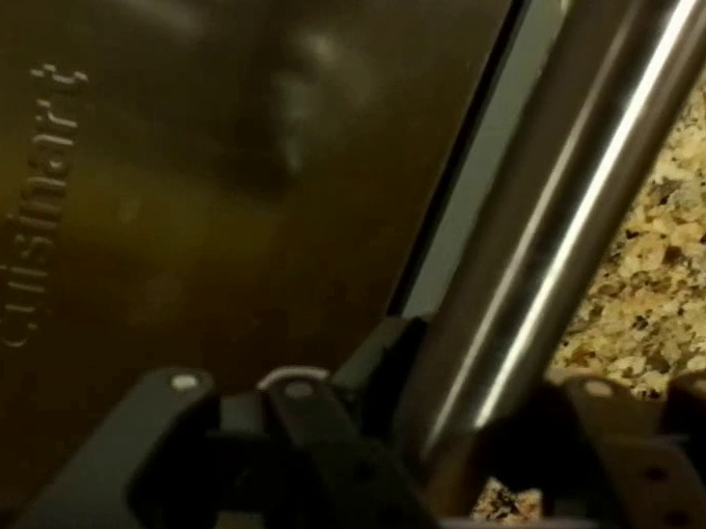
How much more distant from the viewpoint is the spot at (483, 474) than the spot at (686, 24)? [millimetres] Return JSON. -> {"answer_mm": 25}
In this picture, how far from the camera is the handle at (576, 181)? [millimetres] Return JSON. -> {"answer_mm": 115}
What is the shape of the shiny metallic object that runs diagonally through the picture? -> It is a long, straight cylinder.
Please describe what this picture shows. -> The picture shows dark gripper fingers around a shiny metal bar beside a dark, reflective Cuisinart panel, with a speckled granite-like surface at the right.
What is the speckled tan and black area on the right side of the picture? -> It appears to be a granite-like countertop.
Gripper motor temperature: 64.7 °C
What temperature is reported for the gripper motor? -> 64.7 °C
